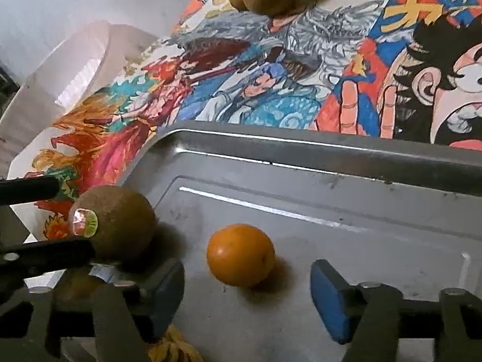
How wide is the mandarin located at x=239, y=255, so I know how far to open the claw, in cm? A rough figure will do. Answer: 4 centimetres
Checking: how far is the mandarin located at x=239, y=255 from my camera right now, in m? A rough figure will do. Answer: 0.18 metres
